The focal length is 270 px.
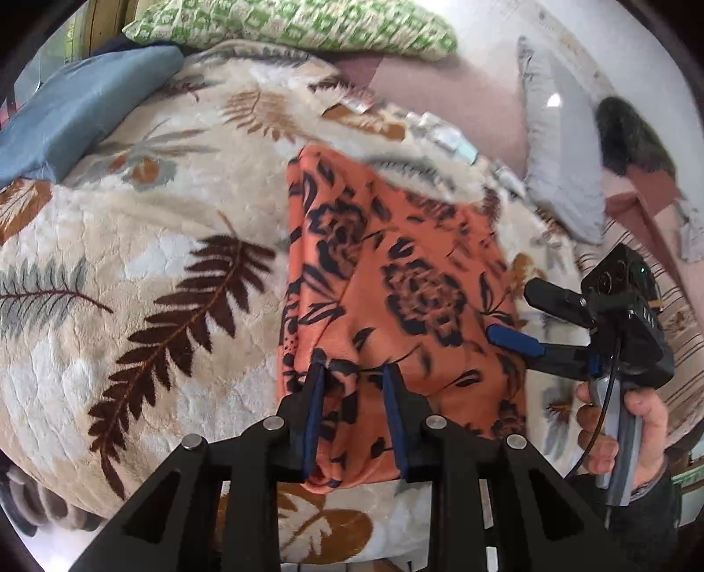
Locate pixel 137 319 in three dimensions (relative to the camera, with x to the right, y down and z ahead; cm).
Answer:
(-14.5, 1.1, 14.1)

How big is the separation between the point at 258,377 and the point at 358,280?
0.308 ft

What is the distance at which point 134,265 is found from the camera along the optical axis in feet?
0.498

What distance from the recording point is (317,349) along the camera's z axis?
149mm

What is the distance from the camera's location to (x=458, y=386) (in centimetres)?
19.4

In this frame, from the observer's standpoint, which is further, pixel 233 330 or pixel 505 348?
pixel 505 348

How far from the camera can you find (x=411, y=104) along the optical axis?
18.03 inches

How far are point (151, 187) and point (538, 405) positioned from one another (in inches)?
19.57

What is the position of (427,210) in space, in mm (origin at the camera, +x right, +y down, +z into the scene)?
(77, -94, 256)

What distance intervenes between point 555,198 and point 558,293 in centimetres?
51.3

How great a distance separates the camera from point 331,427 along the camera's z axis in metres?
0.134

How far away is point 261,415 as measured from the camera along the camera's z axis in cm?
15.6

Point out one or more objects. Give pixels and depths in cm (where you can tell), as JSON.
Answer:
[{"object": "leaf-patterned blanket", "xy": [131, 263], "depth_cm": 15.1}, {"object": "orange garment", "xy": [396, 286], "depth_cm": 19.9}, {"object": "grey pillow", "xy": [559, 154], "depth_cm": 41.0}, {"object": "blue cloth", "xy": [66, 115]}, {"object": "green patterned pillow", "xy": [307, 26]}]

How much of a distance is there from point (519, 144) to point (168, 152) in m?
0.711

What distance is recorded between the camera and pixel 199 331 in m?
0.160

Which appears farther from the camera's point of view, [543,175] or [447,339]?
[543,175]

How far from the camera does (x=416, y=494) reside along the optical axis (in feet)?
0.570

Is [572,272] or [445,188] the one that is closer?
[445,188]
